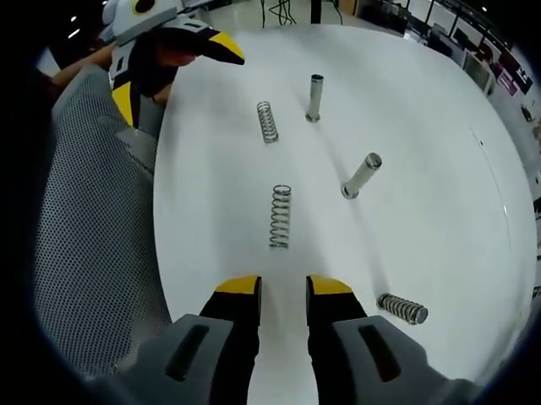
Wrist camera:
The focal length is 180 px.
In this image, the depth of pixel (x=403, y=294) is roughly 121 millimeters.
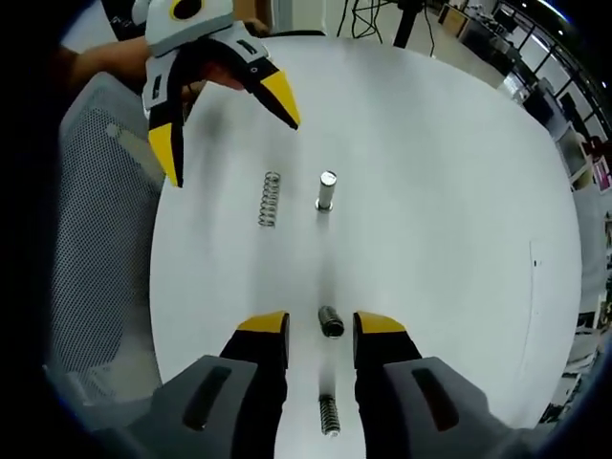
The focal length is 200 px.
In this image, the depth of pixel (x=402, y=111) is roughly 243 millimeters.
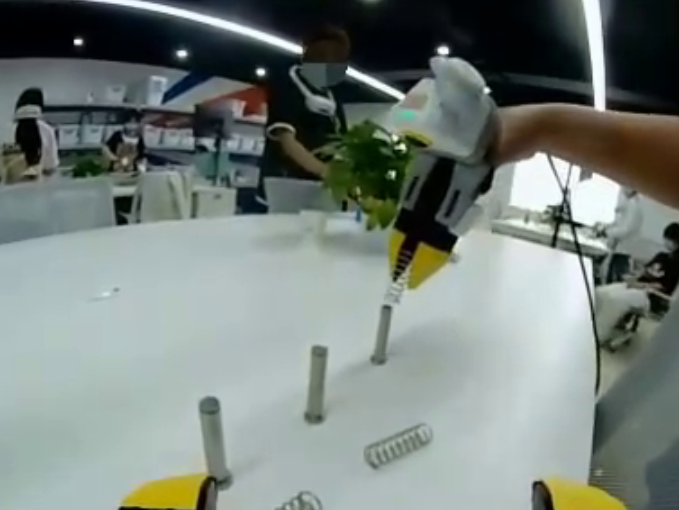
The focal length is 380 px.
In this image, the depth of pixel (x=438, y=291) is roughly 666 millimeters.
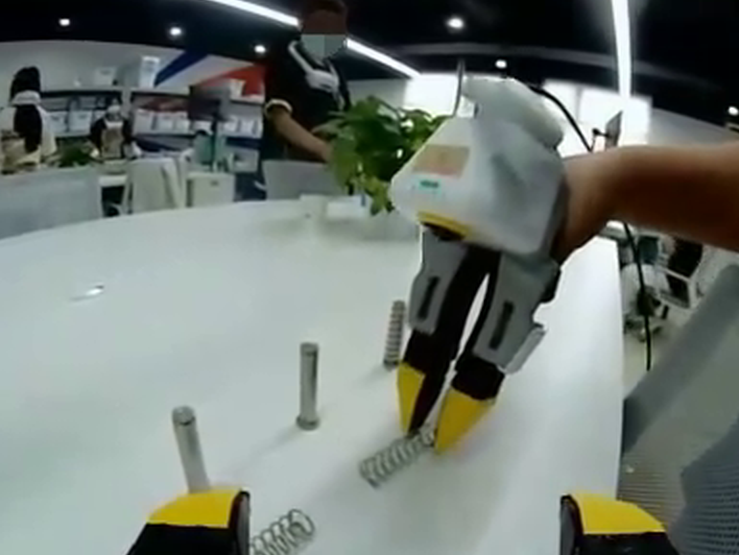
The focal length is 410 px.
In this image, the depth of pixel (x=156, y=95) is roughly 3913 millimeters.
